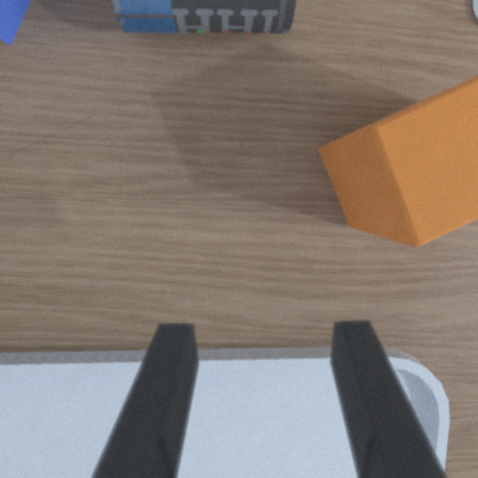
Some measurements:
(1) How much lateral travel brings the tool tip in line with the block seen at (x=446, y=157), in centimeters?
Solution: 5.2 centimeters to the right
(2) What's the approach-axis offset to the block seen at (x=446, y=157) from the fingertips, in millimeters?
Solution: 37 millimeters
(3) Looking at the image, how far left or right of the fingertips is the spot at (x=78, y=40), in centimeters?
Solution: 7.3 centimeters to the left
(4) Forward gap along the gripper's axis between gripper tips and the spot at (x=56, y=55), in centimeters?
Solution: 9.3 centimeters
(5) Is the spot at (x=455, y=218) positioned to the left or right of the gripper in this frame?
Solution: Right
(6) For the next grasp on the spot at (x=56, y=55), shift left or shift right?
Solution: Left
